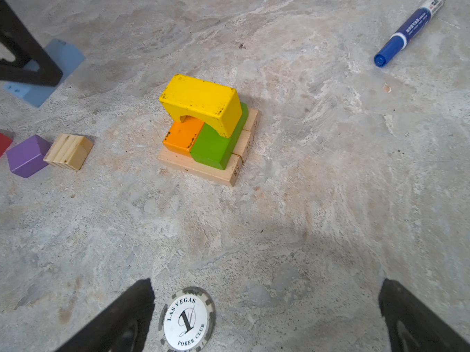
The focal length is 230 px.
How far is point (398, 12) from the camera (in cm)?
29.4
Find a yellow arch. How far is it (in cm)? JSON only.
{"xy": [202, 100], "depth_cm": 18.2}
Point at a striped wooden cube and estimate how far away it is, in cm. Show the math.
Position in the image: (69, 151)
Opposite edges: (54, 143), (85, 160)
Apparent size = √((85 - 54)² + (160 - 143)²) = 35 px
True size ≈ 3.4 cm
Depth = focal length × true size / apparent size = 230 × 3.4 / 35 = 22.3 cm
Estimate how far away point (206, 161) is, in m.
0.20
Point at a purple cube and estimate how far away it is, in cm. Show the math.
Position in the image: (26, 155)
Opposite edges: (21, 142), (38, 170)
Apparent size = √((38 - 21)² + (170 - 142)²) = 33 px
True size ≈ 3.3 cm
Depth = focal length × true size / apparent size = 230 × 3.3 / 33 = 23.0 cm
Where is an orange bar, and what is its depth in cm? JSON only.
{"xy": [182, 134], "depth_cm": 20.6}
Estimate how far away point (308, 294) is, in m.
0.17
